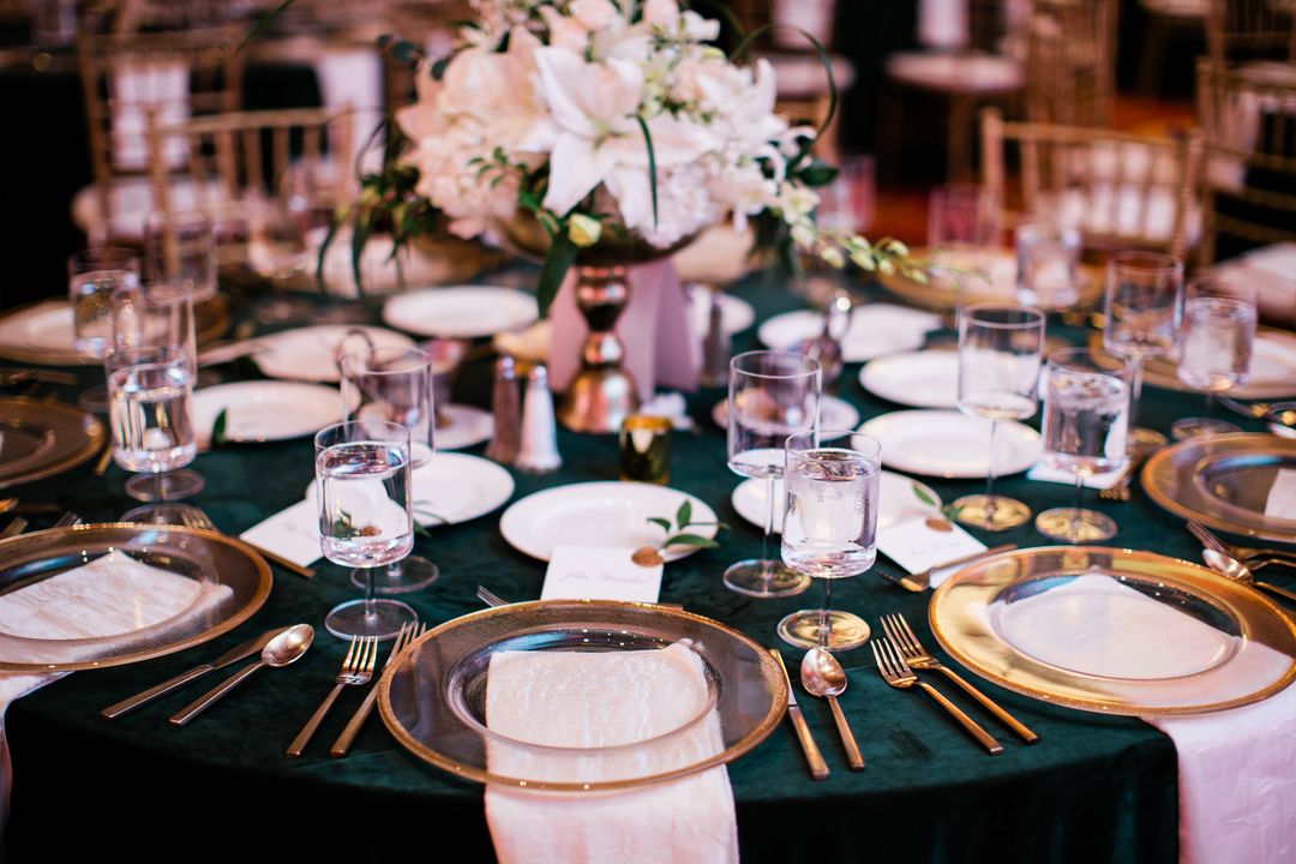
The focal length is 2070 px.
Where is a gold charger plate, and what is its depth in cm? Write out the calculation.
Position in the image: (460, 685)
Edge pixels: (378, 697), (783, 689)
Apparent size = sqrt((783 - 378)^2 + (697 - 689)^2) = 405 px
Real size ≈ 32.2 cm
Distance = focal length * real size / apparent size = 2070 * 32.2 / 405 = 164.6 cm
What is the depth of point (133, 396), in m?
1.922
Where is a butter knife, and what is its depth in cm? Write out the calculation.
Position in the image: (192, 675)
Edge pixels: (101, 717), (287, 629)
Apparent size = sqrt((287 - 101)^2 + (717 - 629)^2) = 206 px
Real size ≈ 16.7 cm
Distance = focal length * real size / apparent size = 2070 * 16.7 / 206 = 167.8 cm
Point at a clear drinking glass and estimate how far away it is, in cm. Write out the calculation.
Position in the image: (761, 447)
Edge pixels: (761, 595), (774, 352)
Apparent size = sqrt((774 - 761)^2 + (595 - 352)^2) = 243 px
Real size ≈ 22.1 cm
Distance = focal length * real size / apparent size = 2070 * 22.1 / 243 = 188.3 cm
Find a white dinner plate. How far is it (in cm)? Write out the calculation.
Position in the image: (600, 519)
Edge pixels: (499, 523), (714, 514)
Apparent size = sqrt((714 - 499)^2 + (523 - 514)^2) = 215 px
Real size ≈ 20.8 cm
Distance = focal length * real size / apparent size = 2070 * 20.8 / 215 = 200.3 cm
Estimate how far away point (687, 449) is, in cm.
220.3
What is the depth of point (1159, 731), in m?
1.615
